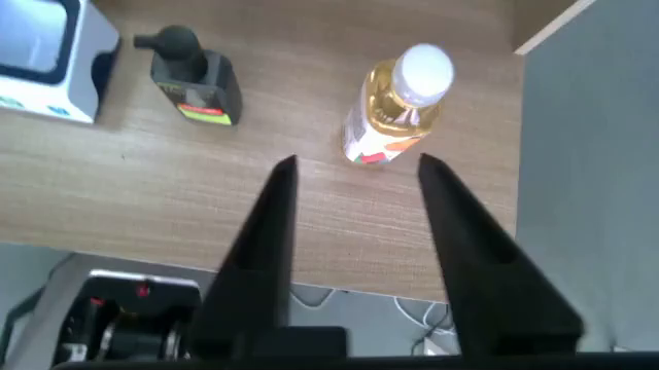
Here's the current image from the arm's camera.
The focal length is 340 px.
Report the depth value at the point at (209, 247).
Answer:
358 millimeters.
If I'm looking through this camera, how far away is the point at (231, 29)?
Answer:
419 millimeters.
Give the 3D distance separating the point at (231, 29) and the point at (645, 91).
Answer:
1820 millimeters.
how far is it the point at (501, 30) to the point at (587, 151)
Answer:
1156 millimeters.
